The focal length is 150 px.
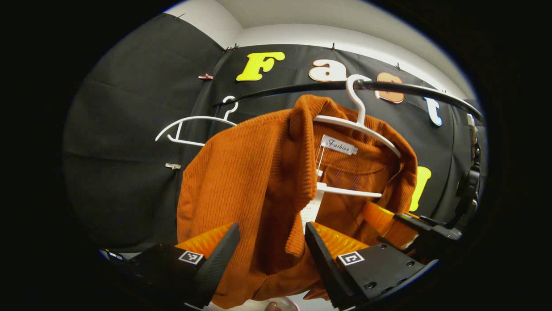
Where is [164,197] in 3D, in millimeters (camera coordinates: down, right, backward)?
(327, -785, -735)

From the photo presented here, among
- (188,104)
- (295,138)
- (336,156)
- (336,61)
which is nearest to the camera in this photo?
(295,138)

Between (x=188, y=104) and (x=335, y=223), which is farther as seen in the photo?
(x=188, y=104)

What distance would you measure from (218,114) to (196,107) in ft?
1.71

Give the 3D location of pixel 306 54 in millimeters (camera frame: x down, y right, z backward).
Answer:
(-762, 207, -706)

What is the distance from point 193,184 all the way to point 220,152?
6.5 centimetres

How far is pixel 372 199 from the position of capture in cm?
18.2

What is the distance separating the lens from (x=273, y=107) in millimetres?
724

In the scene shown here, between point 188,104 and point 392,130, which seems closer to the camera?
point 392,130

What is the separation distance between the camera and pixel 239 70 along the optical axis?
80.7 cm

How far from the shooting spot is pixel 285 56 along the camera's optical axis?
73.9 cm

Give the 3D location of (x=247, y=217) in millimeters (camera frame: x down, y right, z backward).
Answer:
(73, -30, -133)

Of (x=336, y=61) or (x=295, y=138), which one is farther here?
(x=336, y=61)

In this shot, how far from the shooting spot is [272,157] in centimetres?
14.9

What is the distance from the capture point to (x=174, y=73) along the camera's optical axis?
0.59 meters

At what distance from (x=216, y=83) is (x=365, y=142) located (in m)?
1.04

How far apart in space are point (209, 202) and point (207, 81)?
1090 millimetres

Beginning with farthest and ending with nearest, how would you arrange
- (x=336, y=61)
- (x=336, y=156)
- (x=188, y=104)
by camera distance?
(x=188, y=104) → (x=336, y=61) → (x=336, y=156)

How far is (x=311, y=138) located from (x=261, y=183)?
7.0cm

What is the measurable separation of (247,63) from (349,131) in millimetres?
987

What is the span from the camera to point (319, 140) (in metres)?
0.17

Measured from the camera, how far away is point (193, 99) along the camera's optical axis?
32.15 inches

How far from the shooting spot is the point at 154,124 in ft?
1.93
